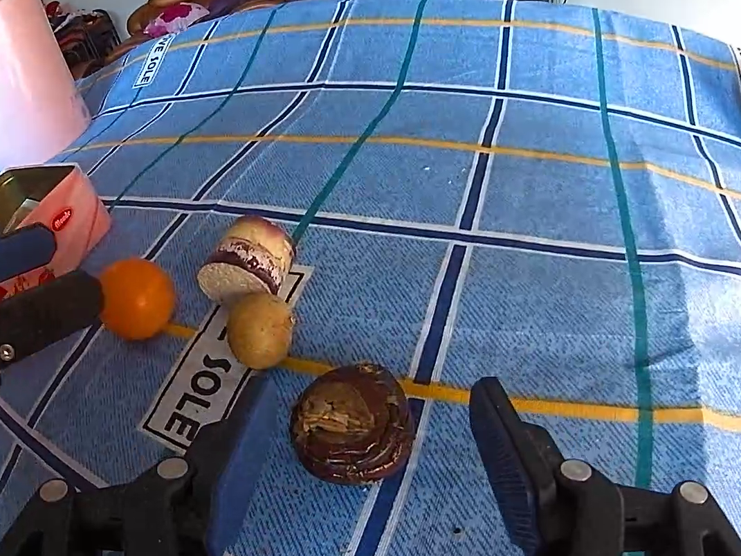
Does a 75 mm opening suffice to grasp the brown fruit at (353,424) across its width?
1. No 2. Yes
2. Yes
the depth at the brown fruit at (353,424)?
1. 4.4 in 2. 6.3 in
1. 4.4 in
